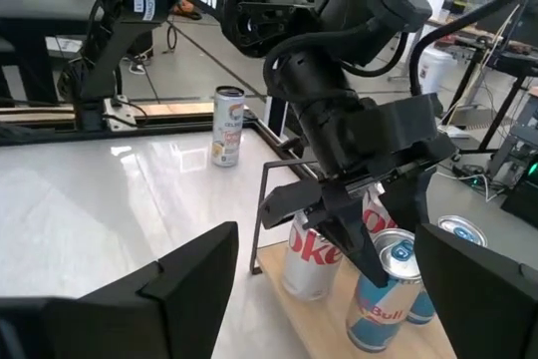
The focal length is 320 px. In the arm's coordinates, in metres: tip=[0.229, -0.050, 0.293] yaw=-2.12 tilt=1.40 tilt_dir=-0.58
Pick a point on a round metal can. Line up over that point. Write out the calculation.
Round metal can: pixel (312, 255)
Going straight down, the gripper lands: below the picture
Offset right in the picture: about 0.033 m
Offset up in the picture: about 0.172 m
Picture right, in the arm's axes = (cos(yaw), sin(yaw)) = (cos(-2.12), sin(-2.12)) = (-0.522, -0.853)
Picture up, in the arm's axes = (-sin(yaw), cos(yaw)) = (0.853, -0.522)
Move = offset right * picture right + offset up * picture up = 0.033 * (-0.522, -0.853) + 0.172 * (0.853, -0.522) = (0.129, -0.118) m
Goal = tip + move = (0.229, -0.050) + (0.129, -0.118) = (0.358, -0.168) m
Length of the move = sqrt(0.129^2 + (-0.118)^2) = 0.175 m
Lined up before moving (within 0.02 m)? 0.175 >= 0.02, so no
